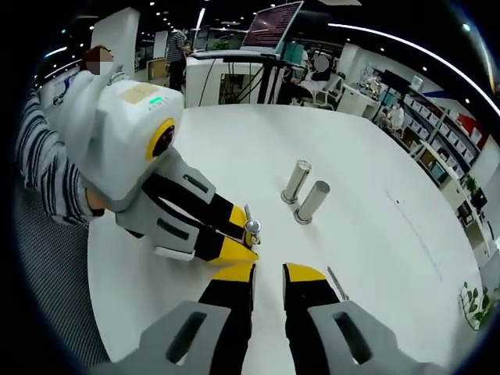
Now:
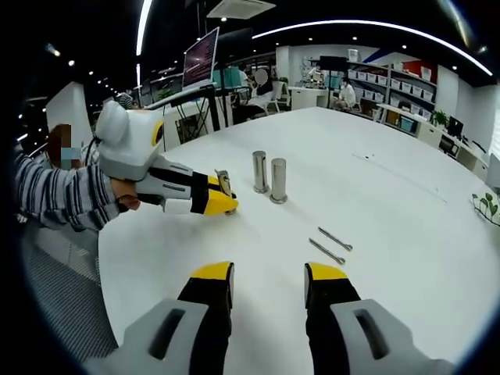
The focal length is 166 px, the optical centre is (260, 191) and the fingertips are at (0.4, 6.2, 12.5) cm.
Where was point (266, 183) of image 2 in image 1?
[297, 196]
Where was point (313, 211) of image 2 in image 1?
[331, 244]
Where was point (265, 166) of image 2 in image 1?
[304, 180]
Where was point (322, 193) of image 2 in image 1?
[346, 227]
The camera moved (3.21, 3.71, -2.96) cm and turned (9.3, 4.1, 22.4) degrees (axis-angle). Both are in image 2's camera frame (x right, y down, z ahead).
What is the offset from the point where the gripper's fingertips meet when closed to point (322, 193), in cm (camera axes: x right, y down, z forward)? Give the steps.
In image 1: (346, 227)
Lens distortion: noticeable, but triangulation still works here
Without the rotation = (346, 227) rotated by (-9.3, -4.1, -22.4) degrees = (346, 220)
Disparity in y = 220 - 193 = 27 px
Pixels from centre = 220 - 191 = 29 px
Depth = (focal length · move down - pixels from centre · move ahead) / disparity = (166 · 3.71 - 29 · (-2.96)) / 27 = (615.86 - (-85.84)) / 27 = 701.7 / 27 = 26.0 cm
Right of the camera ≈ 10.2 cm
Down from the camera ≈ 0.3 cm
Offset = (right, down, depth) - fingertips = (10.2, 0.3, 26.0) - (0.4, 6.2, 12.5) = (9.8, -5.9, 13.5) cm
Would the fingertips close on that exact spot? no
